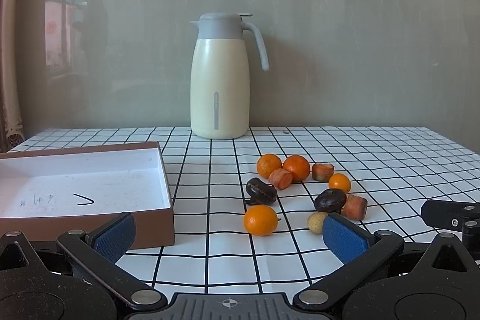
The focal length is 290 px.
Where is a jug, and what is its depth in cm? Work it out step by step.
Location: (220, 67)
Opposite edges: (229, 13), (229, 138)
Apparent span = 138 - 13 = 125 px
Physical span ≈ 26.9 cm
Distance = focal length × physical span / apparent span = 290 × 26.9 / 125 = 62.4 cm
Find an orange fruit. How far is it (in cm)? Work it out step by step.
Location: (261, 219)
Opposite edges: (243, 217), (277, 222)
Apparent span = √((277 - 243)² + (222 - 217)²) = 34 px
Physical span ≈ 3.8 cm
Distance = focal length × physical span / apparent span = 290 × 3.8 / 34 = 32.4 cm
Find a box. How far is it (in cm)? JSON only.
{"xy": [44, 193], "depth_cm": 36.0}
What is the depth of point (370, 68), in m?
0.72
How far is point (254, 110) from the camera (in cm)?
73.9
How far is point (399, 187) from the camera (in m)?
0.41
